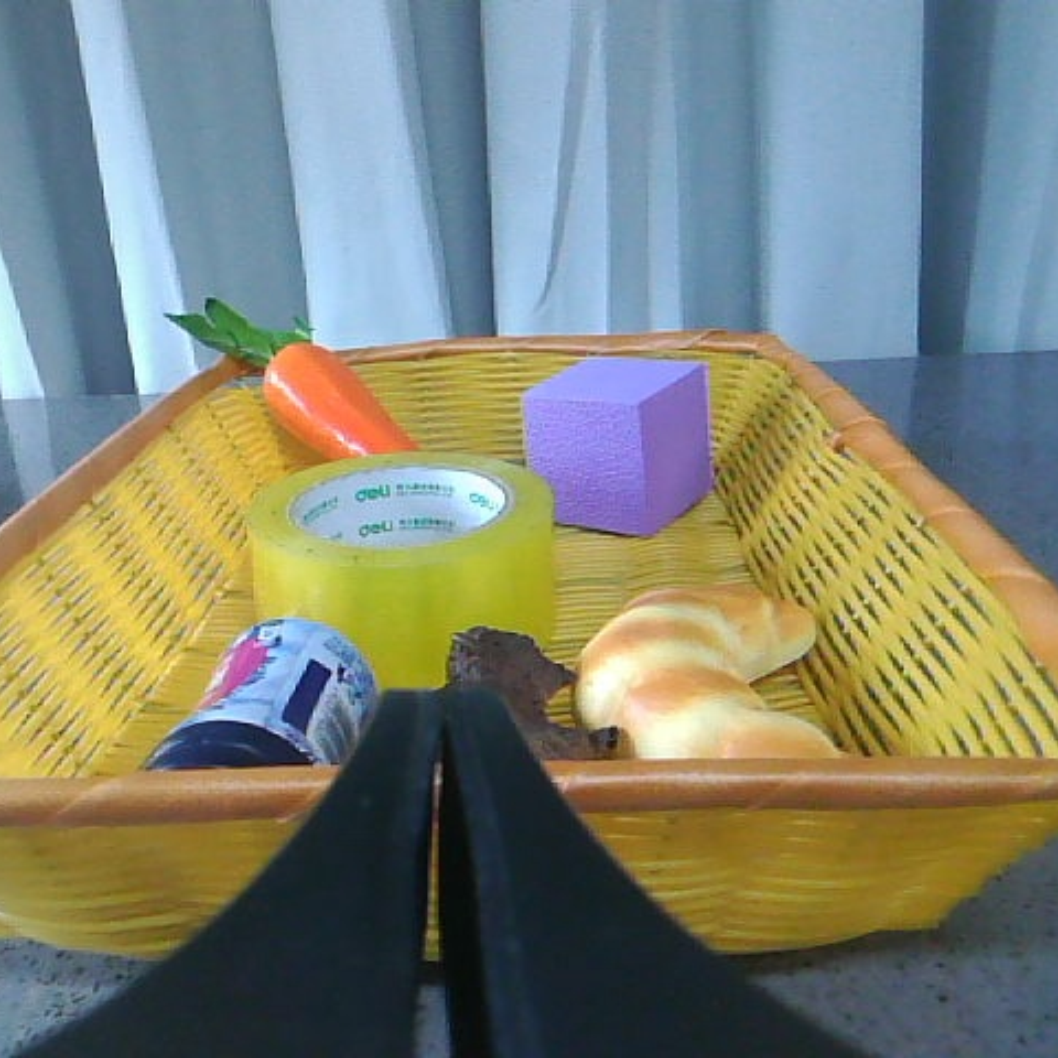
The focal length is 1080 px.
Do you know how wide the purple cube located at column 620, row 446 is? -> 8.5cm.
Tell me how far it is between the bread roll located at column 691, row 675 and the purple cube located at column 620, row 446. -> 18.6cm.
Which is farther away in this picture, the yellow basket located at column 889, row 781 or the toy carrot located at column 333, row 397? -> The toy carrot.
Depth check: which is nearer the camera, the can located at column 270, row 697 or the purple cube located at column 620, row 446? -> The can.
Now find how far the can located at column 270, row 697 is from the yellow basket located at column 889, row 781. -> 15.3cm.
